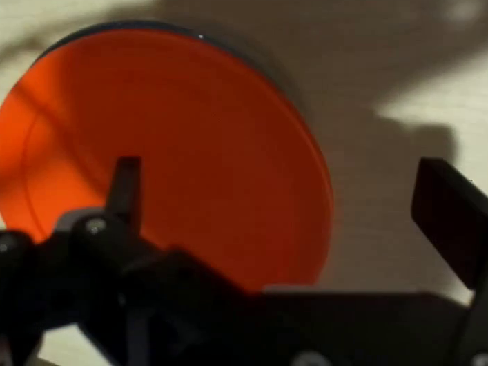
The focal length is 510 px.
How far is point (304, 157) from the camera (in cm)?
19.3
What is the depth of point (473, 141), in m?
0.250
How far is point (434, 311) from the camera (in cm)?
9.1
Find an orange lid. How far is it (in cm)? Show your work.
Pixel: (137, 90)
Edges: (0, 109), (330, 185)
Apparent span = sqrt((330 - 0)^2 + (185 - 109)^2) = 339 px
Real span: about 13.9 cm
Distance from the camera = focal length * real span / apparent span = 510 * 13.9 / 339 = 20.9 cm
